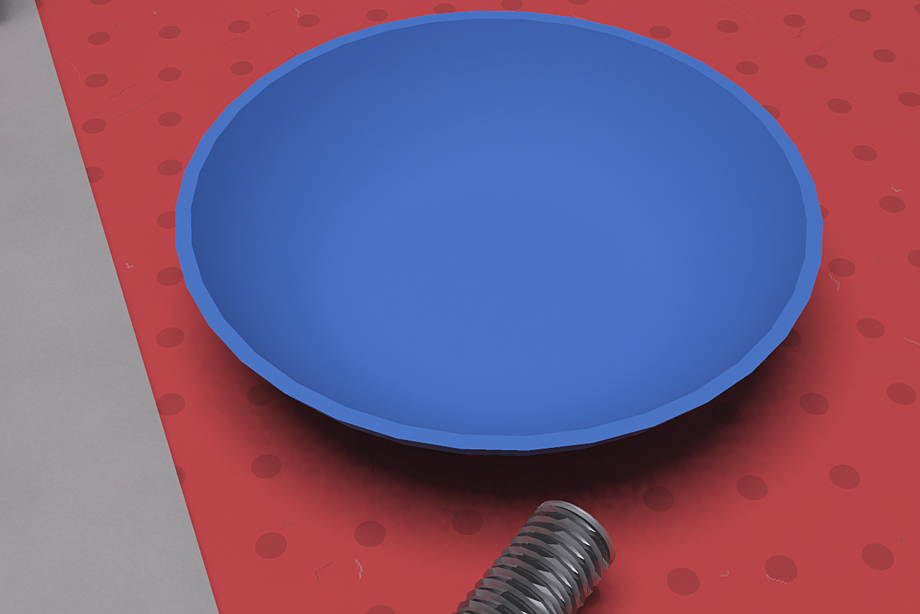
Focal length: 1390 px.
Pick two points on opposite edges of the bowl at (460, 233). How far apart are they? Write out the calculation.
Actual size ≈ 12.2 cm
Endpoints: (175, 233), (821, 233)
Apparent size = 821 - 175 = 646 px
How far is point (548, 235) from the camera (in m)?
0.298
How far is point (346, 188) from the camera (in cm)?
30.2
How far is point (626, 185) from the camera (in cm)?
30.4
